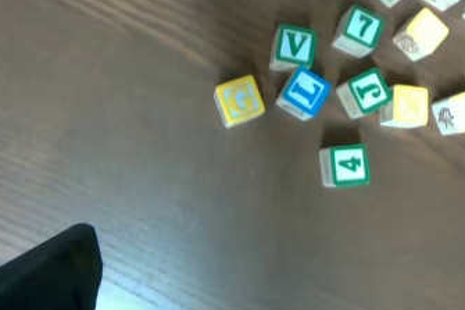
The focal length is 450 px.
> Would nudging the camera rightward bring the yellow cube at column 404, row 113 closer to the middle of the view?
yes
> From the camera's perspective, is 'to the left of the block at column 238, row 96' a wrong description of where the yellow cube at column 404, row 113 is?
yes
